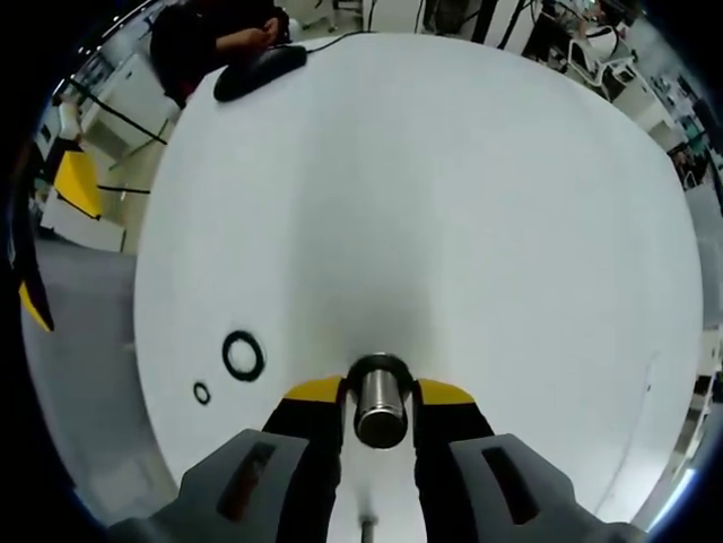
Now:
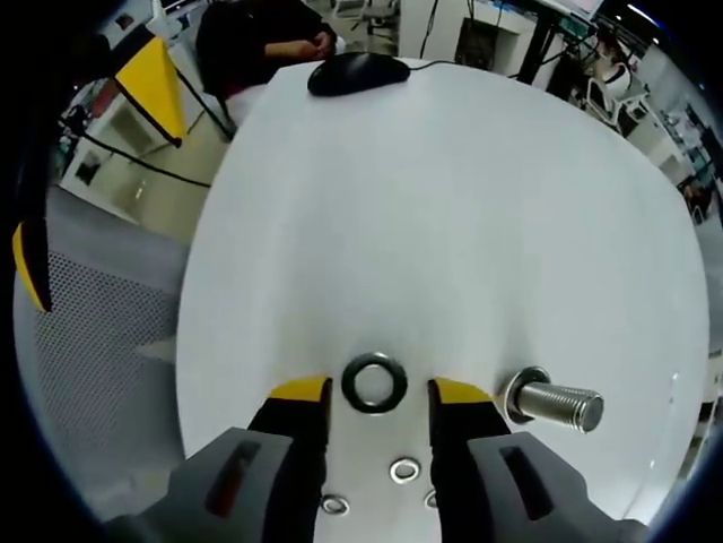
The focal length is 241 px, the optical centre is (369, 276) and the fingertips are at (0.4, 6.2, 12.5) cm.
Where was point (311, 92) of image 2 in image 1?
[217, 98]
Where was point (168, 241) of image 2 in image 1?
[125, 258]
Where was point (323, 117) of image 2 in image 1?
[229, 120]
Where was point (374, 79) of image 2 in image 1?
[275, 71]
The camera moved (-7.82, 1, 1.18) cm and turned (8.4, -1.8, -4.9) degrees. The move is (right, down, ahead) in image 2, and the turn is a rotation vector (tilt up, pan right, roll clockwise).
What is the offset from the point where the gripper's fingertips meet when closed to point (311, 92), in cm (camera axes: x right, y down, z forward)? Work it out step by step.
Same point in image 1: (217, 98)
Lens distortion: too large to triangulate
Depth: about 18.3 cm
Right of the camera: about -5.9 cm
Down from the camera: about -18.5 cm
From the fingertips = (right, down, depth) - fingertips = (-5.9, -18.5, 18.3) - (0.4, 6.2, 12.5) = (-6.3, -24.7, 5.8) cm
Between the fingers? no
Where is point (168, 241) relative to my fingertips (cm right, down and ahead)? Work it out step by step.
Same point in image 1: (125, 258)
Lens distortion: too large to triangulate
Depth: about 13.7 cm
Right of the camera: about -15.7 cm
Down from the camera: about -2.8 cm
From the fingertips = (right, down, depth) - fingertips = (-15.7, -2.8, 13.7) - (0.4, 6.2, 12.5) = (-16.1, -9.0, 1.2) cm
Between the fingers? no
